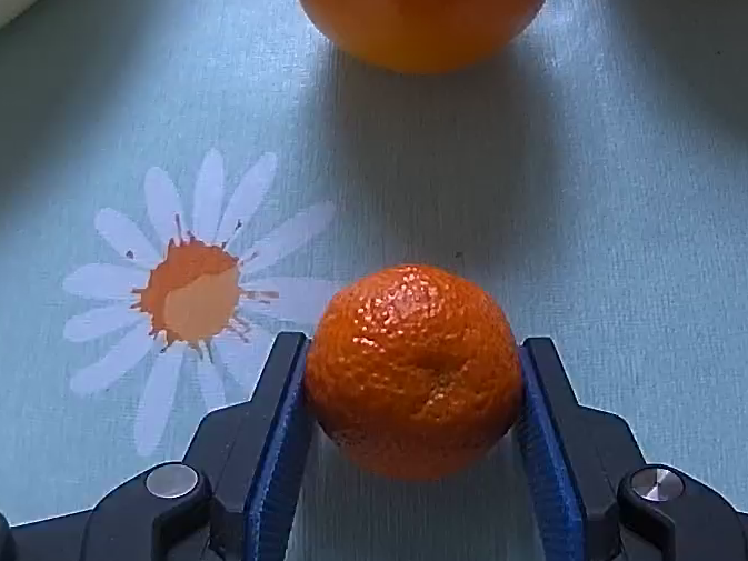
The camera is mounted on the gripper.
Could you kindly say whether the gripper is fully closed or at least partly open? The gripper is partly open, with its fingers on either side of a piece of fruit.
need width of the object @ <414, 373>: About 3.4 cm
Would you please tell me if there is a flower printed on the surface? Yes, there is a flower with white petals printed on the surface.
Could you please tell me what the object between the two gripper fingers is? It is an orange citrus fruit that looks like a mandarin.
